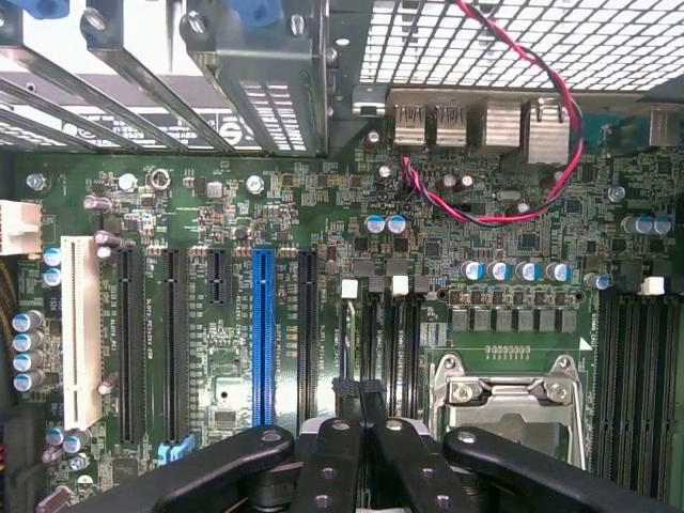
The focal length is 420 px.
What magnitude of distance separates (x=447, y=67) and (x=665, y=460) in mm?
213

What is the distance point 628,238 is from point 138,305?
0.234 m

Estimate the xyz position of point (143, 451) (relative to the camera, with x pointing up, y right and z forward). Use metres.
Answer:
(-0.091, -0.095, 0.200)

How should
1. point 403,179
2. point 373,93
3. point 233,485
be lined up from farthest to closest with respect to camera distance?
point 403,179 > point 373,93 > point 233,485

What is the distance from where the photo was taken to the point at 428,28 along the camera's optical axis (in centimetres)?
11.4

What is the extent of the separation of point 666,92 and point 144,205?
8.70 inches

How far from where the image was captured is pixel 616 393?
20.3cm

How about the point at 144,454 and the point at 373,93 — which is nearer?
the point at 373,93

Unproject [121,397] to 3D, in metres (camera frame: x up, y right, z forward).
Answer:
(-0.062, -0.101, 0.192)

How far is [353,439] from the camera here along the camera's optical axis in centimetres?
9.9

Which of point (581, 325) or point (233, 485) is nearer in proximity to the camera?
point (233, 485)

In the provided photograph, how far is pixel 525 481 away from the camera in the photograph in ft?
0.282

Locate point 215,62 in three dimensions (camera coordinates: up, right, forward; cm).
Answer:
(4.3, -2.7, 9.1)

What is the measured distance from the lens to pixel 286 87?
10.3 cm

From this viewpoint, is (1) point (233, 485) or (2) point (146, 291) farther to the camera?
(2) point (146, 291)

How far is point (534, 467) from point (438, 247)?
12.1 centimetres

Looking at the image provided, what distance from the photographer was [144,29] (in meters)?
0.087

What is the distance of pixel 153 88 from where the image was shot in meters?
0.110

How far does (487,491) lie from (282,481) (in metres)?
0.047

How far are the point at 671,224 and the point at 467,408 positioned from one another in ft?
0.436

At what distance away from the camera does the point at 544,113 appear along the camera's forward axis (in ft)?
0.548

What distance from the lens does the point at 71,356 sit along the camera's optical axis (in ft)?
0.599

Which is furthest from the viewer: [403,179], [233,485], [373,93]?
[403,179]
